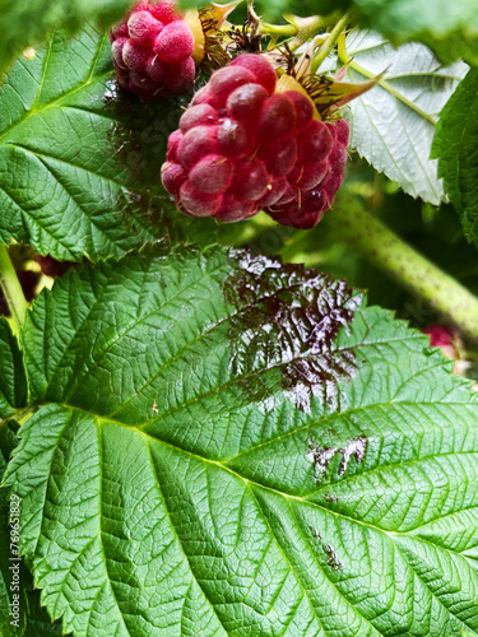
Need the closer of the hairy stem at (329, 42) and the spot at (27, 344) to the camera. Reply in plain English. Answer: The hairy stem at (329, 42) is closer.
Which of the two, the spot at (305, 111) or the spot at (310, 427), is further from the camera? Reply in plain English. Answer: The more distant is the spot at (310, 427).
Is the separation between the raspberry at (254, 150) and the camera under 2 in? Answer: no
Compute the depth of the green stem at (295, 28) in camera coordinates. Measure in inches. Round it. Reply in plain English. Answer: I'd estimate 5 in.
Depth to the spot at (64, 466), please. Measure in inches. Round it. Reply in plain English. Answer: That's 5 in.
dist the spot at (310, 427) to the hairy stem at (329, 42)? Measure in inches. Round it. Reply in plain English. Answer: Close to 2 in.
